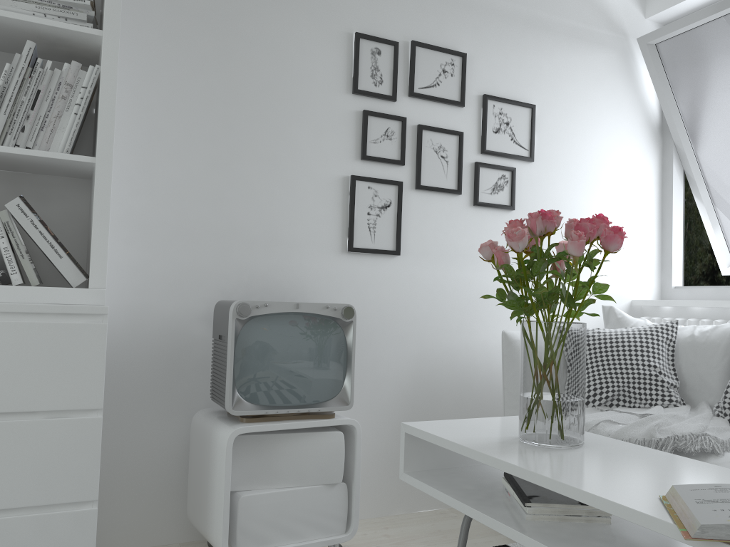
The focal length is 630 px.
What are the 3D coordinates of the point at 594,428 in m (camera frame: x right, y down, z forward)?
(0.76, 0.51, 2.10)

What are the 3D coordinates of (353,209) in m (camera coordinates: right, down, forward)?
(-0.05, -0.26, 2.51)

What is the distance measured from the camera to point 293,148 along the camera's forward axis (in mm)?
2424

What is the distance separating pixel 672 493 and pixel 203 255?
1.66 meters

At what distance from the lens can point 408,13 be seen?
8.75 ft

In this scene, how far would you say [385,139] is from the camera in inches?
102

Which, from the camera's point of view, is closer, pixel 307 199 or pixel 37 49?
pixel 37 49

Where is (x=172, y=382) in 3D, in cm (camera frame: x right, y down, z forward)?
(-67, 38, 220)

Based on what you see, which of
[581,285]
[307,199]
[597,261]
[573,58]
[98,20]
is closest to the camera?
[597,261]

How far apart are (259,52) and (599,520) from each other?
1.92 metres

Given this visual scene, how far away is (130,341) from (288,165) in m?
0.86

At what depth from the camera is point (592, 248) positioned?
308cm

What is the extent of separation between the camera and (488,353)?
9.17 feet

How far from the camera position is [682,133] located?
3.22 metres

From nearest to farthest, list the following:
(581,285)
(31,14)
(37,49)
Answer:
(581,285) < (31,14) < (37,49)

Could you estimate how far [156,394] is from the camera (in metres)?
2.18

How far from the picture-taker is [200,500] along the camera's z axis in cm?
201

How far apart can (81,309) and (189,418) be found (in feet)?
2.28

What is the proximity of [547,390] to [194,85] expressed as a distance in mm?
1599

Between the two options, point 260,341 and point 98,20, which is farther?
point 98,20

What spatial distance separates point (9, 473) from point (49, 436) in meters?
0.12

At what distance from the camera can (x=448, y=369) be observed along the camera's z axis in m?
2.70

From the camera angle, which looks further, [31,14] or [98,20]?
[98,20]
